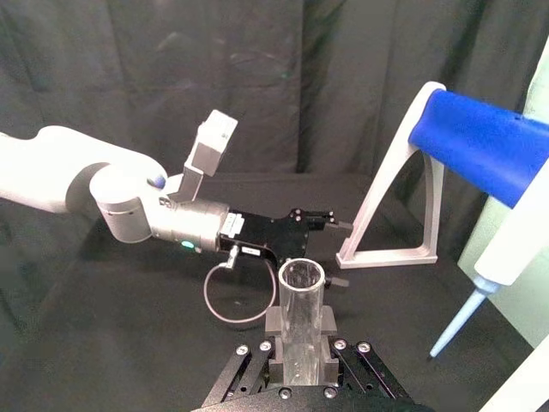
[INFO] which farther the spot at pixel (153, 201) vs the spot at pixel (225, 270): The spot at pixel (225, 270).
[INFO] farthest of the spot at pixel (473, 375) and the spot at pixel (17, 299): The spot at pixel (17, 299).
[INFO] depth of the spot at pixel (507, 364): 400 mm.
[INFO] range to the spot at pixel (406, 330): 438 mm.
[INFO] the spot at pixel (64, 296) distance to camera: 445 mm.
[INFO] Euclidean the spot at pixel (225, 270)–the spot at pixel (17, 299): 934 mm.
